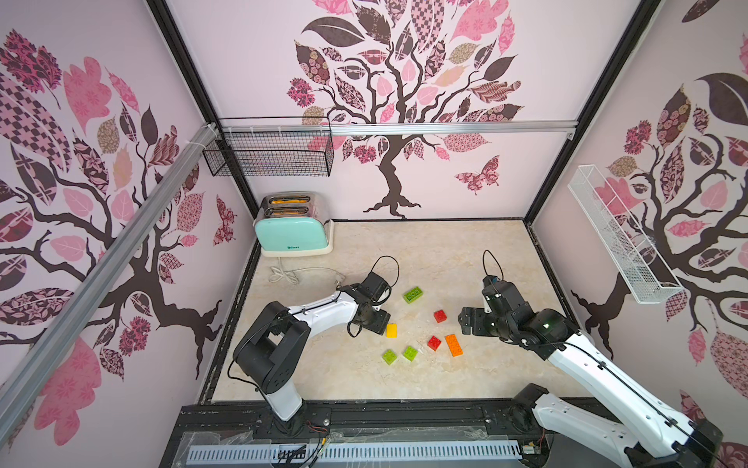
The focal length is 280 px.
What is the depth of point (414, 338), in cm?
90.8
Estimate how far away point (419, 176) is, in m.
1.130
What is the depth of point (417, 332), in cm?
91.8
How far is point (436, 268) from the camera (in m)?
1.080
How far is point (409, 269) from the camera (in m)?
1.074
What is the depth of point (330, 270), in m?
1.075
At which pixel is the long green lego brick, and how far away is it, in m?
(411, 297), 0.977 m
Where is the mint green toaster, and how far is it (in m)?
(285, 220), 1.006 m
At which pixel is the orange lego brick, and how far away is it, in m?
(452, 342), 0.889 m
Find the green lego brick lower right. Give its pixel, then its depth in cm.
(410, 353), 85.6 cm
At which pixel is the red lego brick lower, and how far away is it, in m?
(434, 343), 0.872 m
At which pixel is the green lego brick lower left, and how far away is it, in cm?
(390, 356), 85.5 cm
